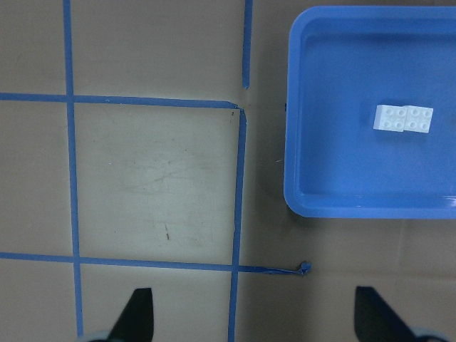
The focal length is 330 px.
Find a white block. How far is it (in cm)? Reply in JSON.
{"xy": [390, 117], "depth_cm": 42.8}
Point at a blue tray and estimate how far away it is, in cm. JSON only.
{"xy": [358, 58], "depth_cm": 43.4}
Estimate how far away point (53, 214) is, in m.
0.491
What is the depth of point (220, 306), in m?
0.510
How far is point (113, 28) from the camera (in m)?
0.441
